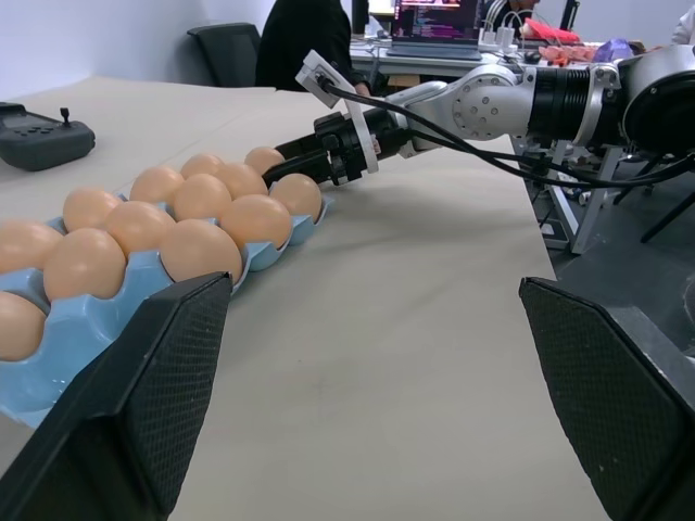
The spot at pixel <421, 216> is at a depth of 36 centimetres.
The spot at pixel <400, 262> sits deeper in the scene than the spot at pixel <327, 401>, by 11 centimetres.
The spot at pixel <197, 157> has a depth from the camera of 32 centimetres.
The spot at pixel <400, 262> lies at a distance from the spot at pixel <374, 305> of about 5 centimetres.
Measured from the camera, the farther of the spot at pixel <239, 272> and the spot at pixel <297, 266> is the spot at pixel <297, 266>.
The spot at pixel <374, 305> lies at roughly 26 centimetres from the camera.
